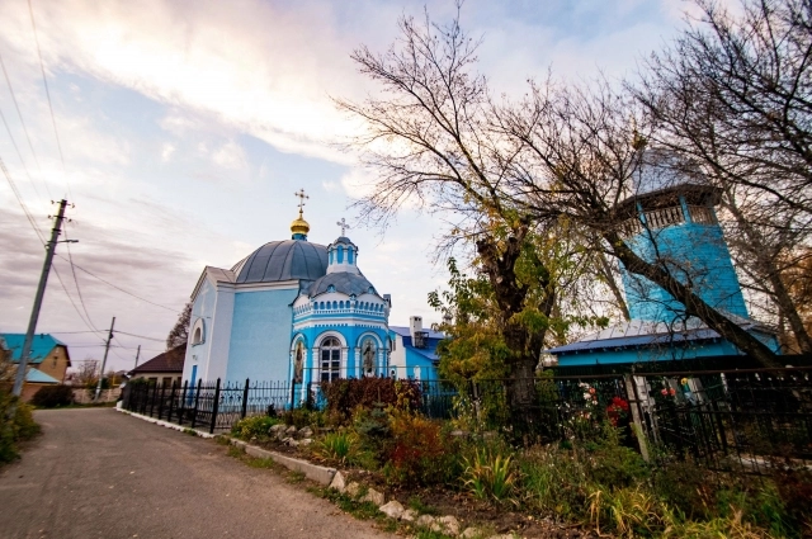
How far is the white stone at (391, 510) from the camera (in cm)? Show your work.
Opposite edges: (378, 509), (404, 509)
Real size ≈ 30.5 cm
Apparent size = 404 − 378 = 26 px
Focal length ≈ 390 px
Depth = focal length × real size / apparent size = 390 × 30.5 / 26 = 457.5 cm
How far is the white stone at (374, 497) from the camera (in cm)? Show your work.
Opposite edges: (361, 497), (383, 504)
Real size ≈ 30.1 cm
Apparent size = √((383 − 361)² + (504 − 497)²) = 23 px
Depth = focal length × real size / apparent size = 390 × 30.1 / 23 = 510.4 cm
